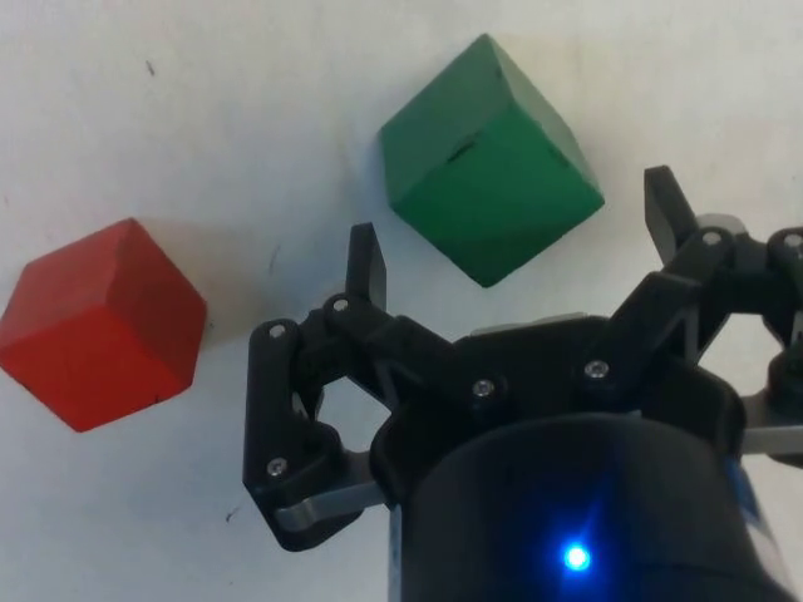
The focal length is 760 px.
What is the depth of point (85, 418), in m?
0.280
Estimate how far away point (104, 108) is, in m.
0.255
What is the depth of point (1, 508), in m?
0.392
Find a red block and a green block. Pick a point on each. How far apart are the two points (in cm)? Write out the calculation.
Red block: pixel (102, 322), depth: about 25.1 cm
Green block: pixel (489, 174), depth: about 22.3 cm
Gap in the image plane: about 13.1 cm
Depth gap = 25.1 - 22.3 = 2.8 cm
Straight-line distance = sqrt(gap in the image plane^2 + depth gap^2) = sqrt(13.1^2 + 2.8^2) = 13.4 cm
